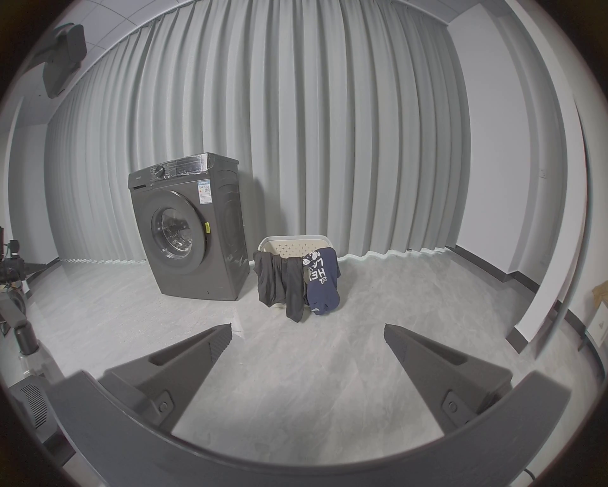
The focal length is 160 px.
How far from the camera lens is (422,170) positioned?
121.9cm

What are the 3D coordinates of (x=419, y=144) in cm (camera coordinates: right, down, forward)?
(98.1, -84.3, 109.9)

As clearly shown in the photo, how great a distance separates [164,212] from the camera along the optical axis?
29.09 inches

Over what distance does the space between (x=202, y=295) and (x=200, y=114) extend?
137.2 cm

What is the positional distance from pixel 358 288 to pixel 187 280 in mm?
1085

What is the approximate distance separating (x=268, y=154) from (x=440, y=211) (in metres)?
1.669

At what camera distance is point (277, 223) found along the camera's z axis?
134.4cm

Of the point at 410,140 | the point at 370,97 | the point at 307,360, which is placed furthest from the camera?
the point at 410,140

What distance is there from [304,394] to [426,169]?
1795 mm

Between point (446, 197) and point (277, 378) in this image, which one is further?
point (446, 197)

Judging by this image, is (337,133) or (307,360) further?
(337,133)

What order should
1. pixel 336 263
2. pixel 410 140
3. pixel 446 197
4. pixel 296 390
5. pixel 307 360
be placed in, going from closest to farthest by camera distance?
pixel 296 390
pixel 307 360
pixel 336 263
pixel 410 140
pixel 446 197

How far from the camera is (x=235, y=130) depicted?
3.295ft

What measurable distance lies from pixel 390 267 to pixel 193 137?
1916mm

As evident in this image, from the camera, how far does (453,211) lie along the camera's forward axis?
4.466 ft

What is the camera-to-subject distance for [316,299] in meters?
0.771

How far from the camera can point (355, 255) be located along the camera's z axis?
1464 millimetres

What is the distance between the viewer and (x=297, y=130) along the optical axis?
1046mm

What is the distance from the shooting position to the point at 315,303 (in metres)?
0.777

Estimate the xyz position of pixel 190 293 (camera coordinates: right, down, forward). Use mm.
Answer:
(-722, 315, 895)

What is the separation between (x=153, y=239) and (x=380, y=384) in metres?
1.307

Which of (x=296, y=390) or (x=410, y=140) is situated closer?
(x=296, y=390)

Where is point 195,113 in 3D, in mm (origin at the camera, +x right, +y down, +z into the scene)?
(-859, -1022, 940)
